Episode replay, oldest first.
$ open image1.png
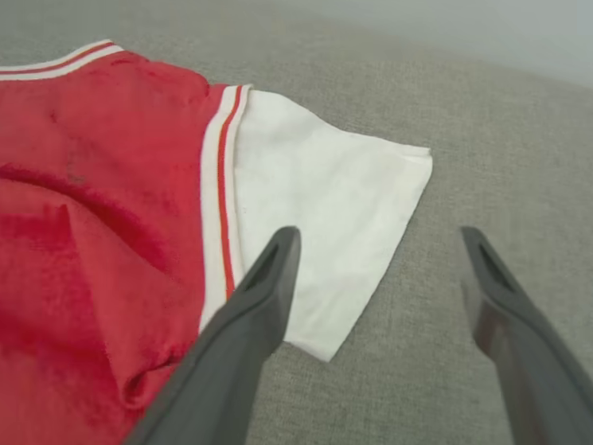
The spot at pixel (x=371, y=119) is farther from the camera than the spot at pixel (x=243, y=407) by 174 millimetres.
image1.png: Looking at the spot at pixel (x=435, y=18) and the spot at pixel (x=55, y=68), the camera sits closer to the spot at pixel (x=55, y=68).
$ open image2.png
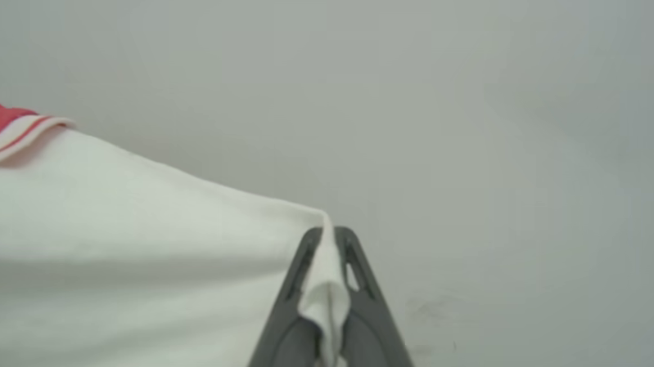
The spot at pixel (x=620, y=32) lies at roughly 516 millimetres from the camera.
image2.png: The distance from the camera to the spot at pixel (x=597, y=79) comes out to 537 millimetres.
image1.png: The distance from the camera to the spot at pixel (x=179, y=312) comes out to 178 millimetres.
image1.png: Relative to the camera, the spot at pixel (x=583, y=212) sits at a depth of 218 millimetres.
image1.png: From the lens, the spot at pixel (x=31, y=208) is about 199 millimetres away.
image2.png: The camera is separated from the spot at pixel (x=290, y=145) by 571 millimetres.
